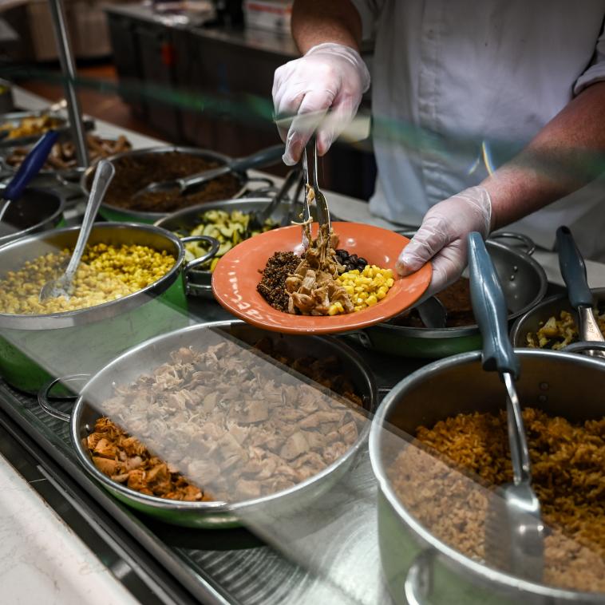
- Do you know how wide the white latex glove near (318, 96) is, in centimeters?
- 11 cm
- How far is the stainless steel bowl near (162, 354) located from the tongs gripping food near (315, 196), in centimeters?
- 27 cm
